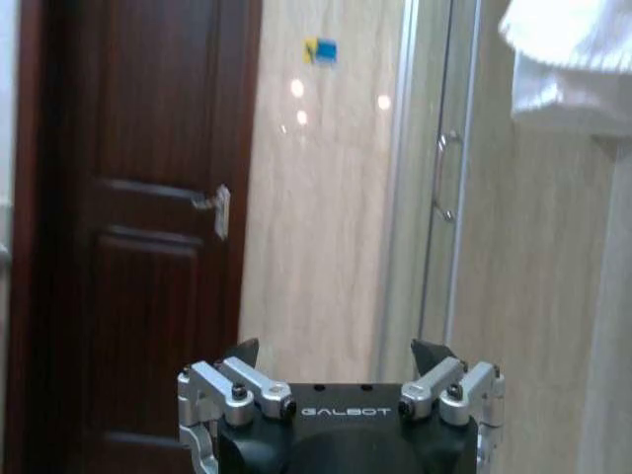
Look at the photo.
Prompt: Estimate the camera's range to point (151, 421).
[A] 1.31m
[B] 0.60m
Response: [A]

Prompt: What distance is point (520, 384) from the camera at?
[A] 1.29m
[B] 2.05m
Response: [A]

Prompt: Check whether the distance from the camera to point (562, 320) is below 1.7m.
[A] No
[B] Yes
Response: [B]

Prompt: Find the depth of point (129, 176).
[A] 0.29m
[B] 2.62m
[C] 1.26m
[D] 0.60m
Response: [C]

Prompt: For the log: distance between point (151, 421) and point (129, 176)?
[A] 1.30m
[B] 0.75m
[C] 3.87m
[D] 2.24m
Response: [B]

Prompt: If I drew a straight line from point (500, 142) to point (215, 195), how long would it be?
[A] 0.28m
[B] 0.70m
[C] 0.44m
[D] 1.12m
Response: [D]

